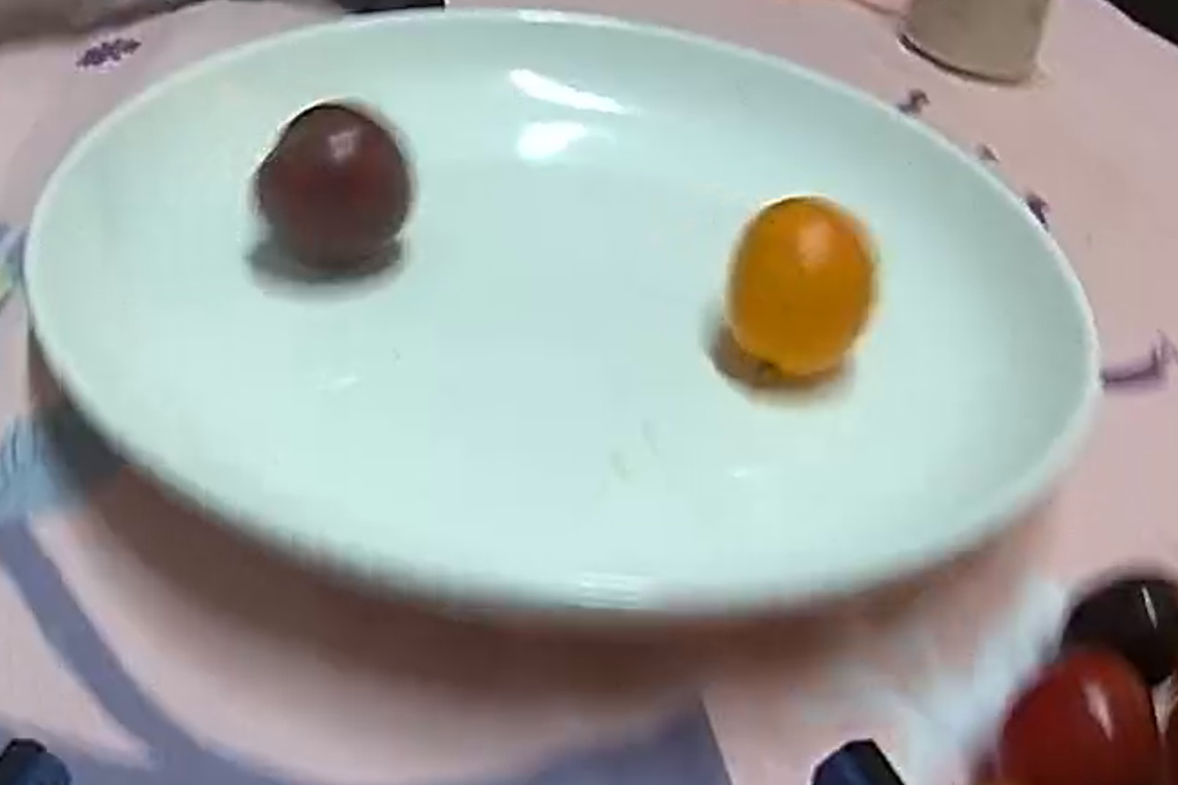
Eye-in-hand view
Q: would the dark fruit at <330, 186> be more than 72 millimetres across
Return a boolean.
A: False
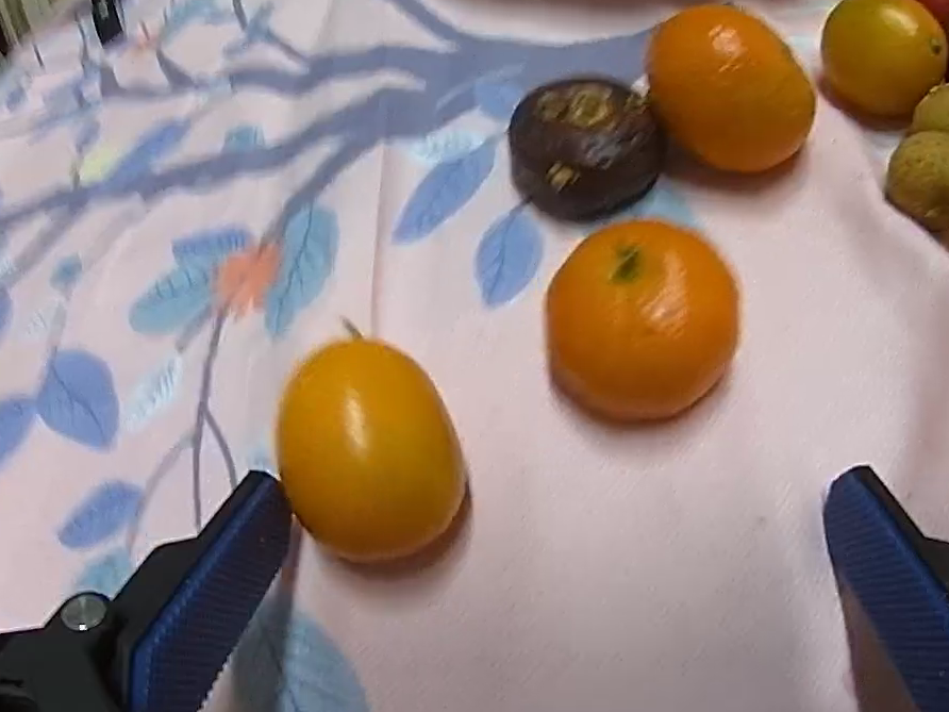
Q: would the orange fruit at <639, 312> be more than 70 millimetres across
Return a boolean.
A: False
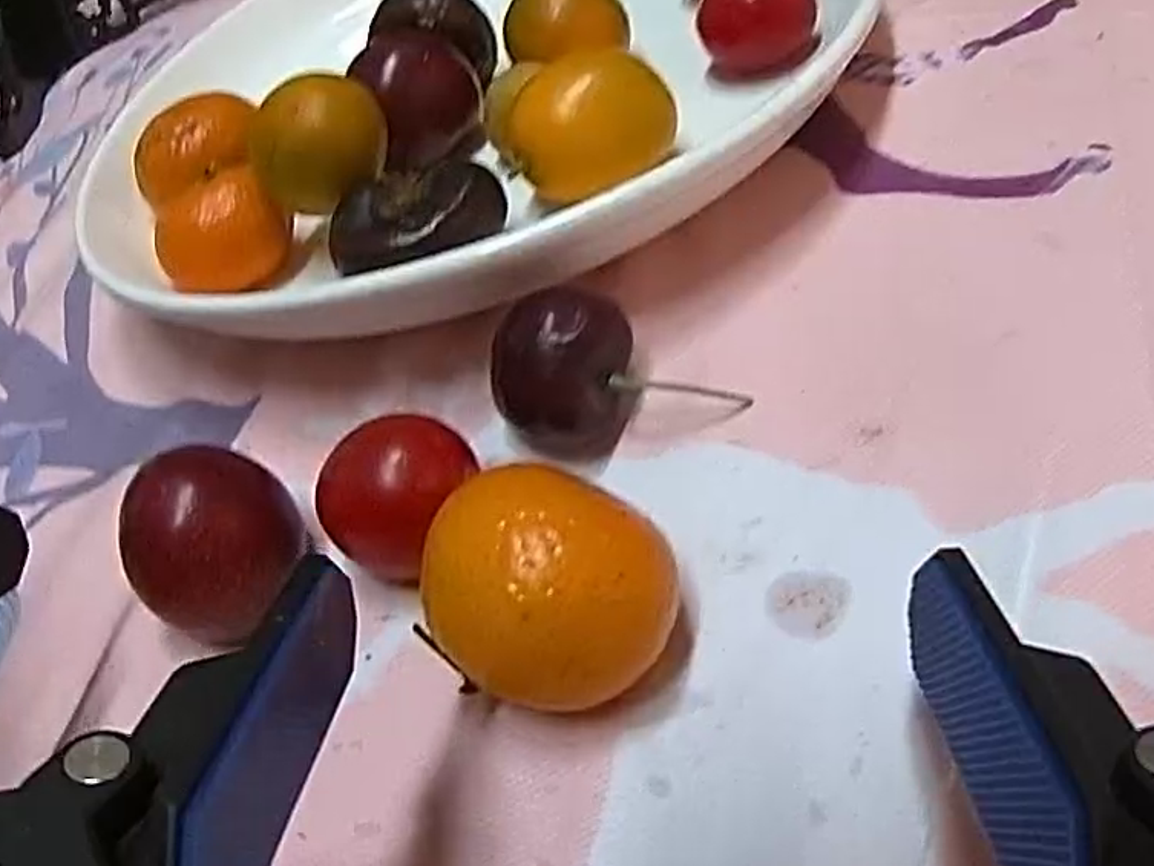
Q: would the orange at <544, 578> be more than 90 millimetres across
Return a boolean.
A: False
